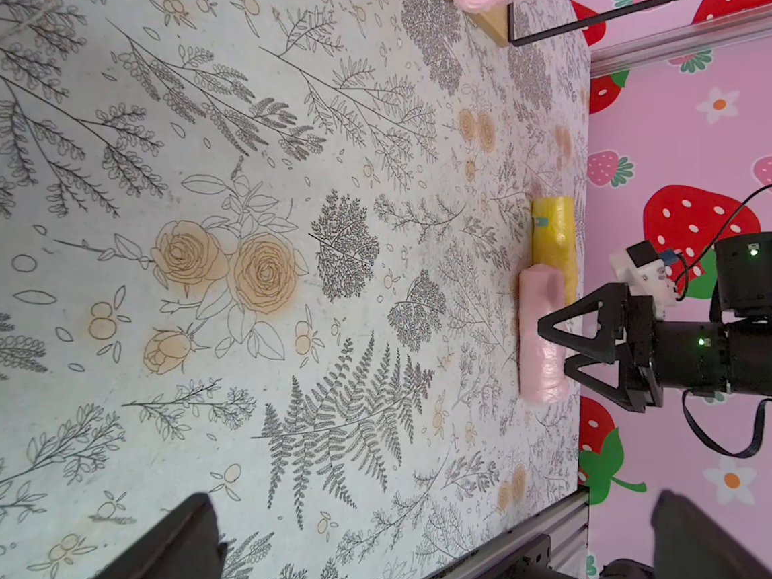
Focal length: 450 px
Prompt: To keep clear of the pale pink roll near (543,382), which way should the gripper head, right or left, from the camera's view?
Response: Left.

Prompt: Going by the picture, should the pale pink roll be shifted right or left to make it less off-centre?
Response: Left.

